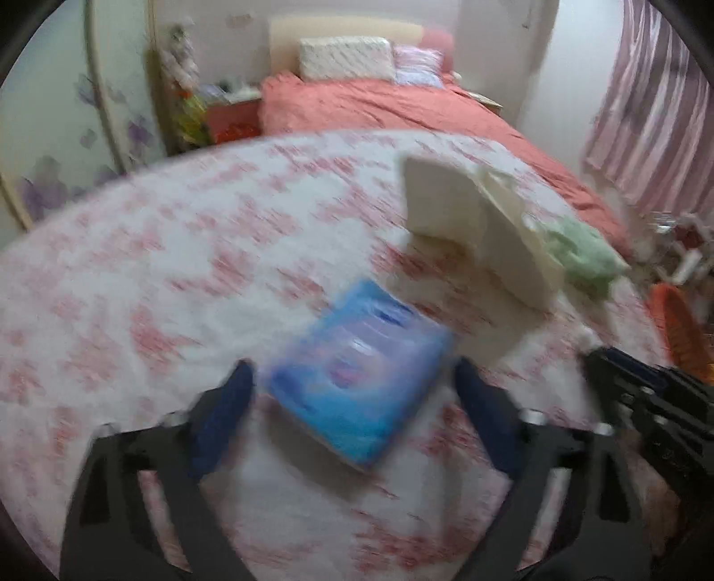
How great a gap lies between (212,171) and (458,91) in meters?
2.115

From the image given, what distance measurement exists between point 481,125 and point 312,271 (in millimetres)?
1479

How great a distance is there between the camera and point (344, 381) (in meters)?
0.100

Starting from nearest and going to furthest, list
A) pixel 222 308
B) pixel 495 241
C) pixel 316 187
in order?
pixel 495 241 → pixel 222 308 → pixel 316 187

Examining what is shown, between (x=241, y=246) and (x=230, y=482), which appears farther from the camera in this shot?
(x=241, y=246)

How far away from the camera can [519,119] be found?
215.8 cm

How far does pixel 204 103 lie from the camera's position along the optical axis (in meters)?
1.283

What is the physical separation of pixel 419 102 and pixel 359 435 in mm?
1686

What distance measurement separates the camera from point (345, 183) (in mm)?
214

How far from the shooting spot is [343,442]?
0.087m

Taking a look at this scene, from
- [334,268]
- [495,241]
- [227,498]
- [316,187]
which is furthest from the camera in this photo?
[316,187]

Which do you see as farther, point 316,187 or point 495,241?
point 316,187

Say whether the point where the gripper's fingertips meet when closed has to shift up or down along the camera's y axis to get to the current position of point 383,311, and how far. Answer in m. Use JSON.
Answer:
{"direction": "up", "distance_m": 0.026}

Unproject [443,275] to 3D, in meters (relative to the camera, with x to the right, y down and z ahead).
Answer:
(0.054, -0.010, 0.163)

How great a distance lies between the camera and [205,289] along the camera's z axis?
144 millimetres

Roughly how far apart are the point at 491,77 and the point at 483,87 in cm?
16.3

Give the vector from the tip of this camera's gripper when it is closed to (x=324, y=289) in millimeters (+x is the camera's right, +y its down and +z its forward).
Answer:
(-17, -36, 20)

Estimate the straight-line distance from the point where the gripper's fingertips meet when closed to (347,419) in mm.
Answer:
40

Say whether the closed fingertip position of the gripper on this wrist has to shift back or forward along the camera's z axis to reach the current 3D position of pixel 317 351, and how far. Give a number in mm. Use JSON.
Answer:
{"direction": "back", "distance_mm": 23}

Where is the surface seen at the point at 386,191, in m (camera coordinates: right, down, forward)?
(0.025, -0.081, 0.212)

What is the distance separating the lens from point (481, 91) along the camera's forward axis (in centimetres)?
189.8

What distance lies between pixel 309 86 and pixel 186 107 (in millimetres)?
874

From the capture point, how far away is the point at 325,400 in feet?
0.314

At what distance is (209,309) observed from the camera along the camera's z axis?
13.7cm

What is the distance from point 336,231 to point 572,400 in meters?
0.187

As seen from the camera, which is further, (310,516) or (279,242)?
(279,242)

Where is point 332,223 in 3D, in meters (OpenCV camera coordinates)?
(-0.016, -0.046, 0.183)
